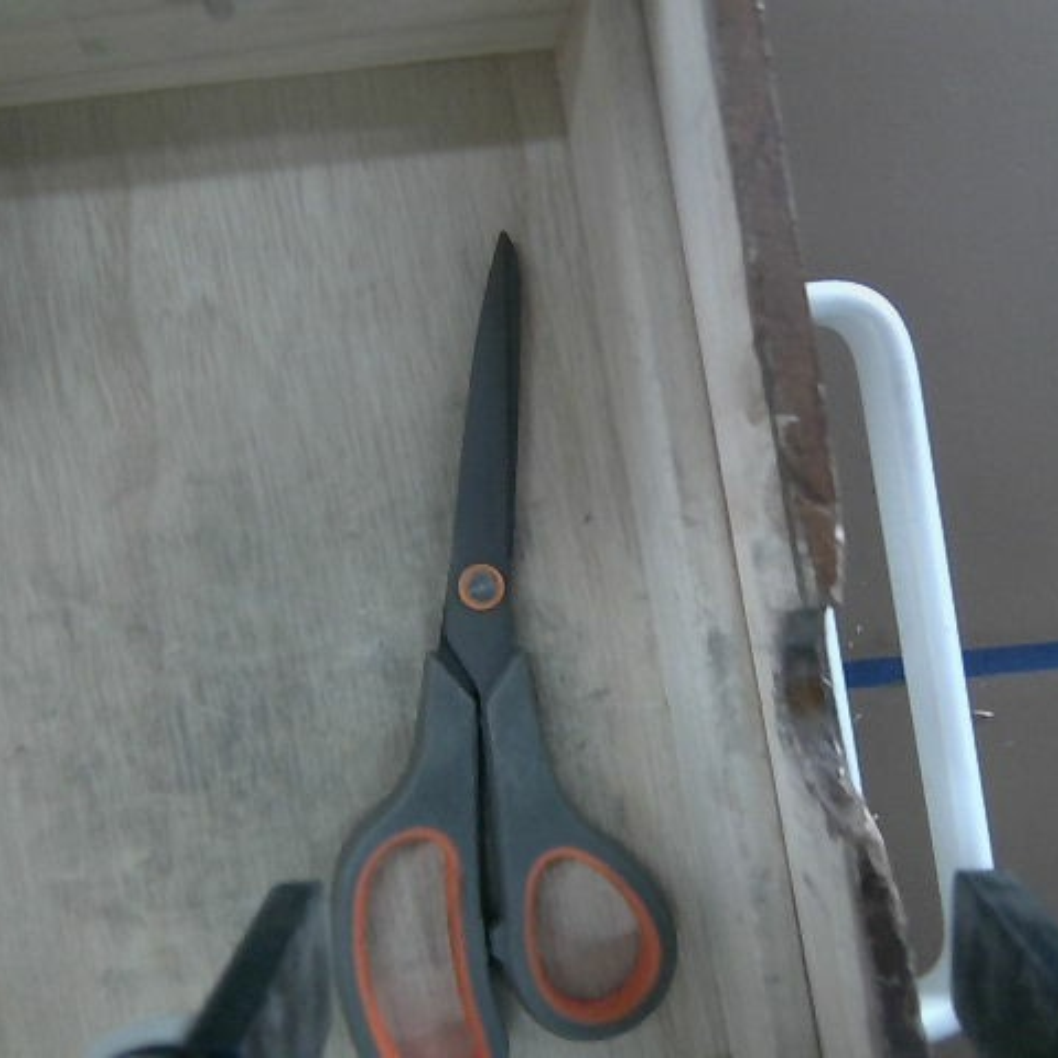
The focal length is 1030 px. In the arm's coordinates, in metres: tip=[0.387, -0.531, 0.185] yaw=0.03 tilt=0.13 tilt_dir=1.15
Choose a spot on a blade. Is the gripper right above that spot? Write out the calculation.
Blade: pixel (477, 633)
Going straight down, the gripper lands at: (591, 782)
Gap right in the image ≈ -0.025 m
Gap up in the image ≈ 0.036 m
Image right, in the arm's axes = (cos(yaw), sin(yaw)) = (cos(0.03), sin(0.03)) = (1.000, 0.030)
Image up, in the arm's axes = (-sin(yaw), cos(yaw)) = (-0.030, 1.000)
Move = gap right · image right + gap up · image up = -0.025 · (1.000, 0.030) + 0.036 · (-0.030, 1.000) = (-0.026, 0.035) m
Target = tip + move = (0.387, -0.531) + (-0.026, 0.035) = (0.361, -0.496) m
Length of the move = √((-0.026)² + 0.035²) = 0.044 m
Lined up (within 0.02 m)? 0.044 ≥ 0.02, so no
